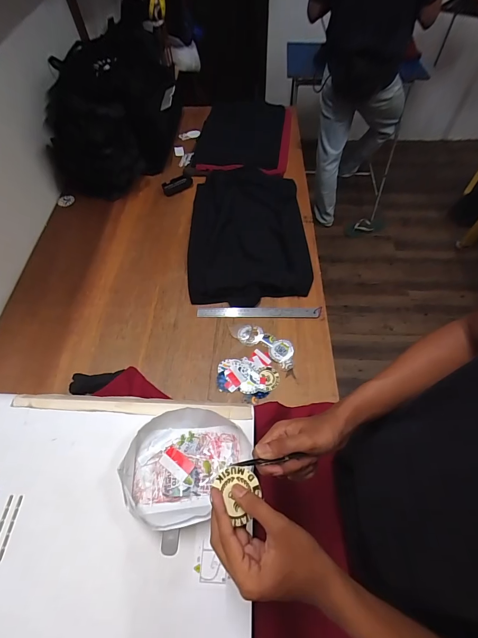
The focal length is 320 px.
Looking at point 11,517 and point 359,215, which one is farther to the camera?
point 359,215

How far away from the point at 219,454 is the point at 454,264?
2.120 m

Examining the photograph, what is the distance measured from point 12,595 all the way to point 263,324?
671mm

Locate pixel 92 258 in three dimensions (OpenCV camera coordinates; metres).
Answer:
(-0.450, -0.186, 0.979)

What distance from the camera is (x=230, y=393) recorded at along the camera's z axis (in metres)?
0.755

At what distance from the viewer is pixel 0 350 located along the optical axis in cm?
79.4

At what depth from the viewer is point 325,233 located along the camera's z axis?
2159 mm

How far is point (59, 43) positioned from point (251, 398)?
4.423 feet

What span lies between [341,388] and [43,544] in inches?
53.46

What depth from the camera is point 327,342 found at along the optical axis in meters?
0.831

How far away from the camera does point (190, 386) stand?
0.761 meters

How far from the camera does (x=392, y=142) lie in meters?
2.247

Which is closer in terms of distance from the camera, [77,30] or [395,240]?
[77,30]

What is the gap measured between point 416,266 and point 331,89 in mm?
1145

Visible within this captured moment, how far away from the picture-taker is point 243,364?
78.9cm

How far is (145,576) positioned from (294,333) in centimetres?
58.3

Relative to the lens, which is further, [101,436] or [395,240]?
[395,240]

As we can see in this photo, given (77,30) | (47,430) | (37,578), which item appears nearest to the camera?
(37,578)

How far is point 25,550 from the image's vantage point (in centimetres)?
46.2

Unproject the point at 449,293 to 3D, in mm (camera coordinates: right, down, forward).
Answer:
(1259, -153, 1901)

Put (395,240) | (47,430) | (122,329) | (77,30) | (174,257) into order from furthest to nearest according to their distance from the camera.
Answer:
(395,240) > (77,30) > (174,257) > (122,329) > (47,430)

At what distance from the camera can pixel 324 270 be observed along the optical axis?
195.7 centimetres

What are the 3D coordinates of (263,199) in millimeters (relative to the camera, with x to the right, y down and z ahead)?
(87, -420, 1121)
